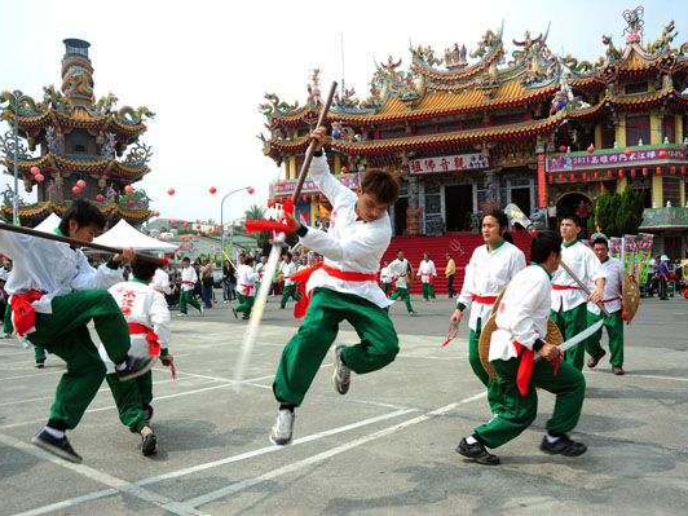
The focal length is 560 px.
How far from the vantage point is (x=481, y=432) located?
11.8 feet

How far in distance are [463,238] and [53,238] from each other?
91.2ft

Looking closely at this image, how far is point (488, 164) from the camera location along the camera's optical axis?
31.0 metres

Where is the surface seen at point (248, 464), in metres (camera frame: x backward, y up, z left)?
(-3.63, -1.35, 0.62)

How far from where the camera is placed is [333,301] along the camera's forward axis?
3720mm

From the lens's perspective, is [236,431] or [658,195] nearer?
[236,431]

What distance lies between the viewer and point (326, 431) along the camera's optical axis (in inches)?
171

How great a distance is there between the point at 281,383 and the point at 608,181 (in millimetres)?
31263

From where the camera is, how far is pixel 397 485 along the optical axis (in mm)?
3225

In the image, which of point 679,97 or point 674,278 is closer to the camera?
point 674,278

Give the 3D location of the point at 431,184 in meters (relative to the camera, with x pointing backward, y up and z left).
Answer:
(-34.35, 4.55, -5.38)

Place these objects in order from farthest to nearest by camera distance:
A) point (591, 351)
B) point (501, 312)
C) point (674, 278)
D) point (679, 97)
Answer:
point (679, 97) → point (674, 278) → point (591, 351) → point (501, 312)

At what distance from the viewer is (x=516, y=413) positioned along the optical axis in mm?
3621

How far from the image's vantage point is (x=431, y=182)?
3429 centimetres

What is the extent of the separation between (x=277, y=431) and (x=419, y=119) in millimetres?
30207

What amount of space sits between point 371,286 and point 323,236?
24.7 inches

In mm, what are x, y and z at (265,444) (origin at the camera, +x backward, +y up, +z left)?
(-4090, -1370, 576)

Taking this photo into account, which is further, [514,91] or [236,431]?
[514,91]

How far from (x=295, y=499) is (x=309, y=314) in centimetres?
116

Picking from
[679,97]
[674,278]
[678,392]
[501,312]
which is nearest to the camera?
[501,312]

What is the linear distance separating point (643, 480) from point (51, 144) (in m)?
41.3

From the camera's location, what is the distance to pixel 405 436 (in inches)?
164

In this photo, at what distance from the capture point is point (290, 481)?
130 inches
